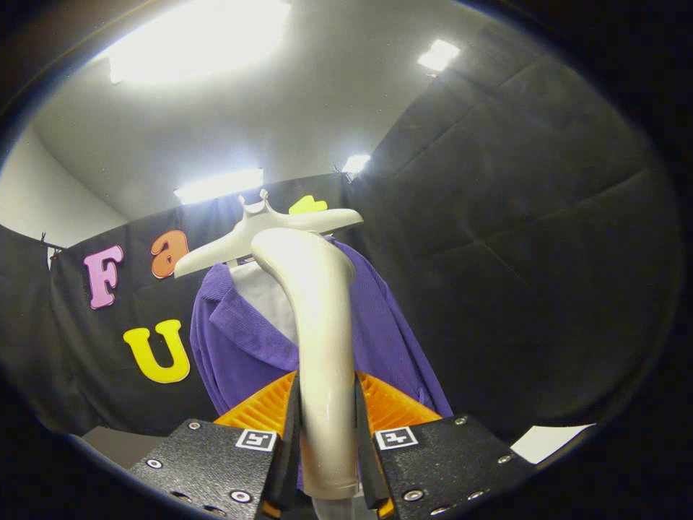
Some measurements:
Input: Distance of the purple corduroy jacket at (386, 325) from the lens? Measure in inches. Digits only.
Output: 14.8
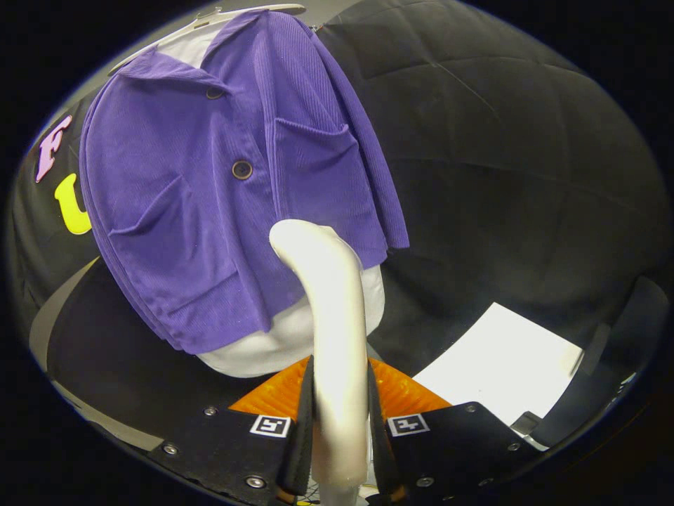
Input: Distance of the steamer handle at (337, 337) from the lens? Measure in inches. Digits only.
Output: 4.5
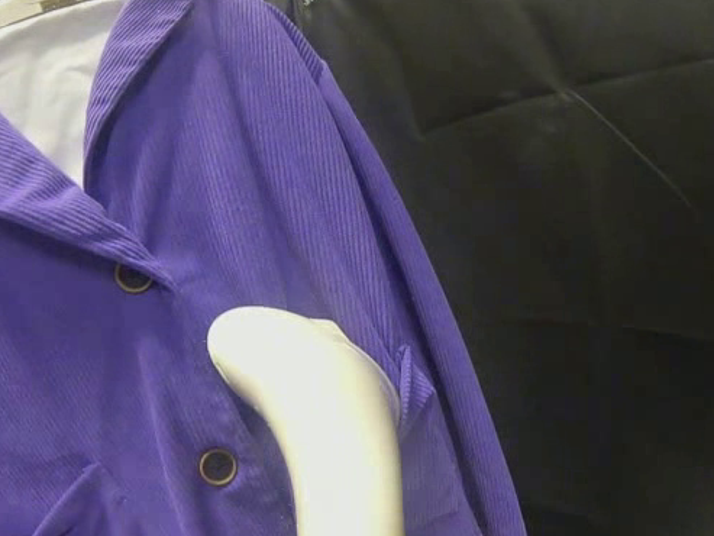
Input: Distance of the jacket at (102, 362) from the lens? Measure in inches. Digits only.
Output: 8.9
